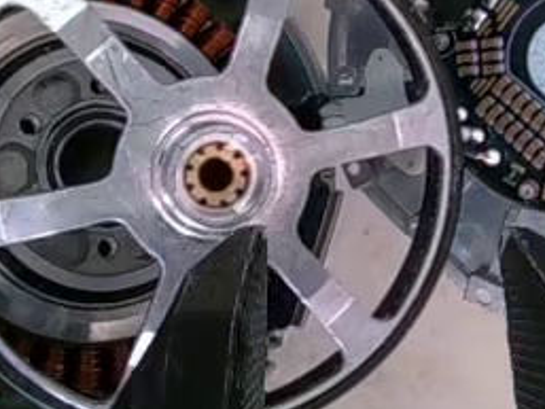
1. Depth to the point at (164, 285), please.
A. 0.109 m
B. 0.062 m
A.
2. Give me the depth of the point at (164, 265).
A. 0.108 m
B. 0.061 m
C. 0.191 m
A.
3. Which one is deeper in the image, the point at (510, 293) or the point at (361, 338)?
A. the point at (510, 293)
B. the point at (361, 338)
B.
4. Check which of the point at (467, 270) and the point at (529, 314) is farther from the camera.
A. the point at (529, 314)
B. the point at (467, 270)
B.
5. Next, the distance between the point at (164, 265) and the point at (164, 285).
0.003 m
